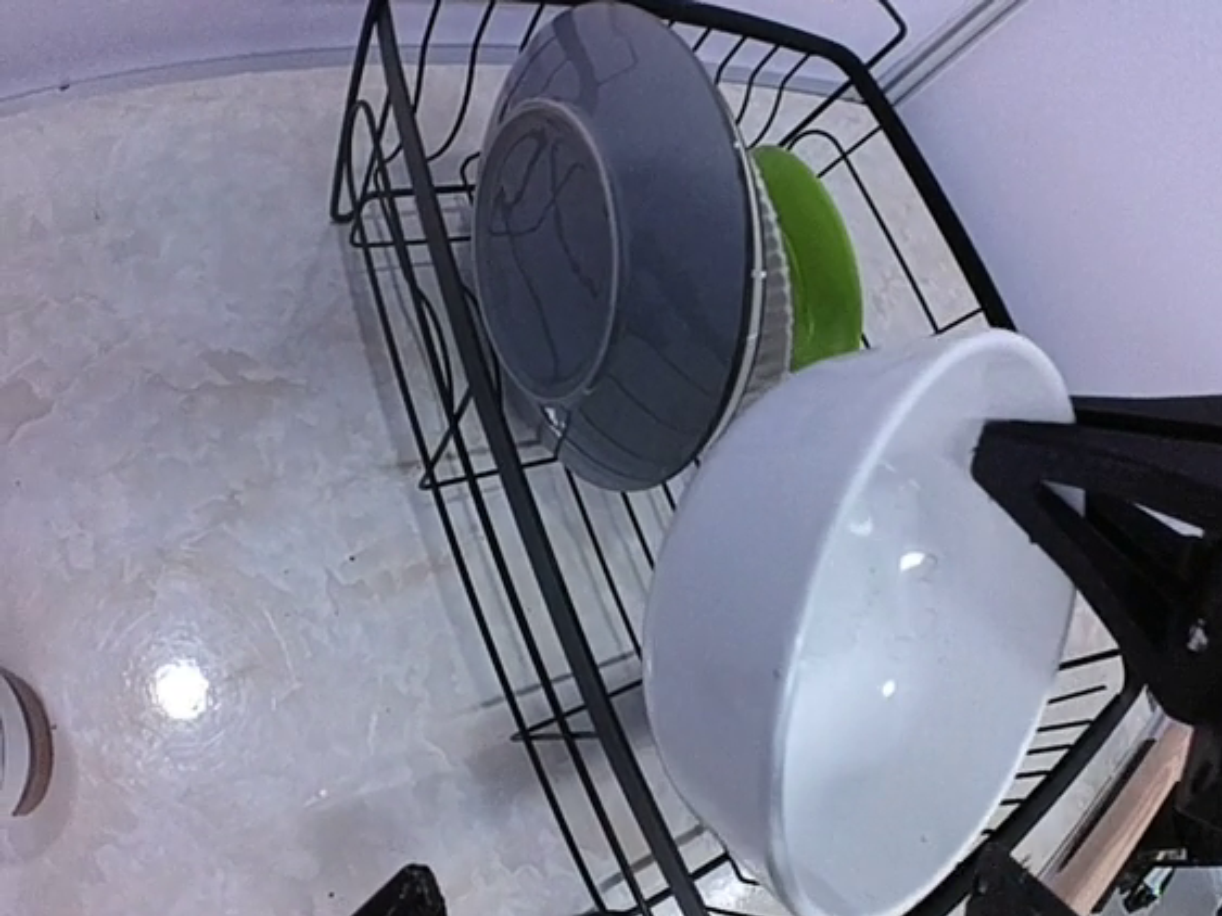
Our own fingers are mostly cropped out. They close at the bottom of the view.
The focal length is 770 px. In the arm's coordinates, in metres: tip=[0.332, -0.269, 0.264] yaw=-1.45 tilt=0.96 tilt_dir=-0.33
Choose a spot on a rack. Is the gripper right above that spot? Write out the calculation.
Rack: at (576, 660)
Spot straight below the gripper: (390, 828)
Offset right in the picture ~ 0.027 m
Offset up in the picture ~ 0.055 m
Picture right, in the arm's axes = (cos(yaw), sin(yaw)) = (cos(-1.45), sin(-1.45)) = (0.121, -0.993)
Picture up, in the arm's axes = (-sin(yaw), cos(yaw)) = (0.993, 0.121)
Move = offset right * picture right + offset up * picture up = 0.027 * (0.121, -0.993) + 0.055 * (0.993, 0.121) = (0.058, -0.020) m
New position = tip + move = (0.332, -0.269) + (0.058, -0.020) = (0.390, -0.289) m
Length of the move = sqrt(0.058**2 + (-0.020)**2) = 0.061 m
Lined up (within 0.02 m)? 0.061 >= 0.02, so no
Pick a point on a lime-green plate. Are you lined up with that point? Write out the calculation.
Lime-green plate: at (828, 294)
Spot straight below the gripper: (390, 828)
Offset right in the picture ~ 0.176 m
Offset up in the picture ~ 0.269 m
Picture right, in the arm's axes = (cos(yaw), sin(yaw)) = (cos(-1.45), sin(-1.45)) = (0.121, -0.993)
Picture up, in the arm's axes = (-sin(yaw), cos(yaw)) = (0.993, 0.121)
Move = offset right * picture right + offset up * picture up = 0.176 * (0.121, -0.993) + 0.269 * (0.993, 0.121) = (0.288, -0.142) m
New position = tip + move = (0.332, -0.269) + (0.288, -0.142) = (0.620, -0.411) m
Length of the move = sqrt(0.288**2 + (-0.142)**2) = 0.321 m
Lined up (within 0.02 m)? 0.321 >= 0.02, so no
